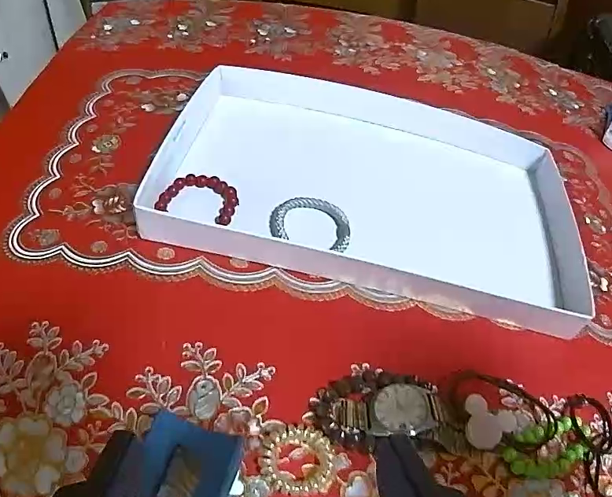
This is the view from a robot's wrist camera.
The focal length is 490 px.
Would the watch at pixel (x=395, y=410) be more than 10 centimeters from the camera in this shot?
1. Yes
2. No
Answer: 1. Yes
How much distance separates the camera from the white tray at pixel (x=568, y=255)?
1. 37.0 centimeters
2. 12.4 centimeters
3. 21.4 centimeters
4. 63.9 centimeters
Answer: 1. 37.0 centimeters
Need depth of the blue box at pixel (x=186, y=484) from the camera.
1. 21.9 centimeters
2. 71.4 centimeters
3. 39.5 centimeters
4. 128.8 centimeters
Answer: 1. 21.9 centimeters
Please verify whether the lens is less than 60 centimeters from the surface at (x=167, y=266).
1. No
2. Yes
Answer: 2. Yes
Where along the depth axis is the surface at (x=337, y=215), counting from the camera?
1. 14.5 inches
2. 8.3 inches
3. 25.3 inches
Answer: 1. 14.5 inches
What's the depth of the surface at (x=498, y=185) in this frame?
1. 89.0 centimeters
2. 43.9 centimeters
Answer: 2. 43.9 centimeters
